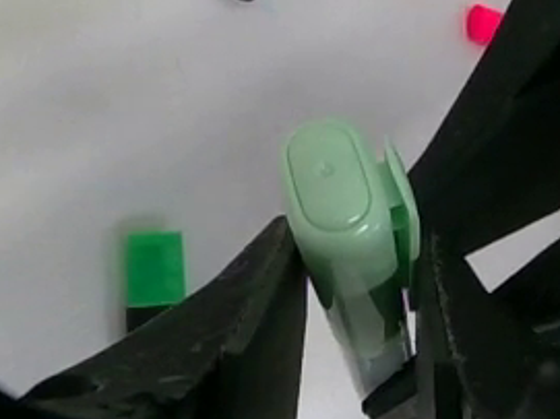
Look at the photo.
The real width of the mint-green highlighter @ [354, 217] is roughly 1.8cm.
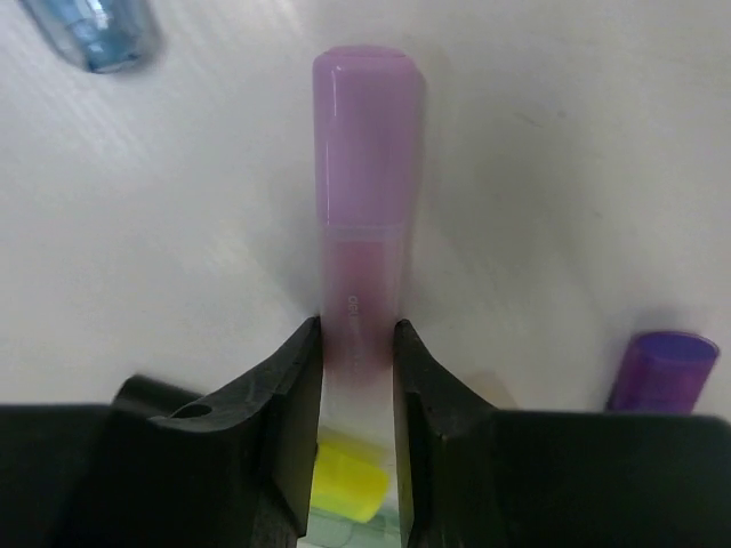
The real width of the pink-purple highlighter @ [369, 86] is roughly 2.5cm.
